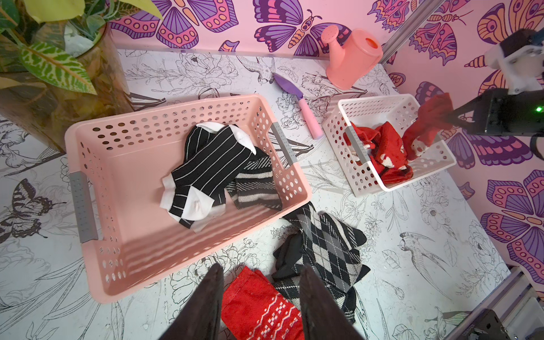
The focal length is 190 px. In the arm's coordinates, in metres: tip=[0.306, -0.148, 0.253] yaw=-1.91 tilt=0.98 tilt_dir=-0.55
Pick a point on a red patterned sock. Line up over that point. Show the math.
Red patterned sock: pixel (257, 313)
Spot straight below the gripper: (215, 273)
Gap right in the picture ≈ 0.062 m
Gap up in the picture ≈ -0.048 m
Picture right, in the arm's axes = (cos(yaw), sin(yaw)) = (cos(-1.91), sin(-1.91)) = (-0.333, -0.943)
Picture up, in the arm's axes = (-sin(yaw), cos(yaw)) = (0.943, -0.333)
Move = gap right · picture right + gap up · picture up = 0.062 · (-0.333, -0.943) + (-0.048) · (0.943, -0.333) = (-0.066, -0.042) m
Goal = tip + move = (0.306, -0.148) + (-0.066, -0.042) = (0.240, -0.190) m
Length of the move = √((-0.066)² + (-0.042)²) = 0.078 m
Already lined up (within 0.02 m)? 0.078 ≥ 0.02, so no
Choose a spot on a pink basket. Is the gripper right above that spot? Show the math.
Pink basket: pixel (123, 150)
Spot straight below the gripper: (215, 273)
Gap right in the picture ≈ -0.170 m
Gap up in the picture ≈ 0.169 m
Picture right, in the arm's axes = (cos(yaw), sin(yaw)) = (cos(-1.91), sin(-1.91)) = (-0.333, -0.943)
Picture up, in the arm's axes = (-sin(yaw), cos(yaw)) = (0.943, -0.333)
Move = gap right · picture right + gap up · picture up = -0.170 · (-0.333, -0.943) + 0.169 · (0.943, -0.333) = (0.216, 0.104) m
Goal = tip + move = (0.306, -0.148) + (0.216, 0.104) = (0.522, -0.044) m
Length of the move = √(0.216² + 0.104²) = 0.240 m
Lined up (within 0.02 m)? 0.240 ≥ 0.02, so no
